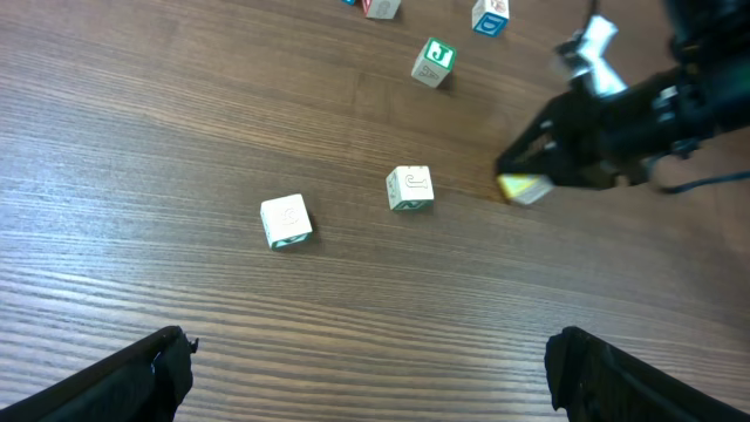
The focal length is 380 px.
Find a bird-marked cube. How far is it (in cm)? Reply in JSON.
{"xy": [434, 66], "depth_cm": 36.6}
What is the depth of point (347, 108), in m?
0.352
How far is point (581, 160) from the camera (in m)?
0.296
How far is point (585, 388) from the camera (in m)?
0.084
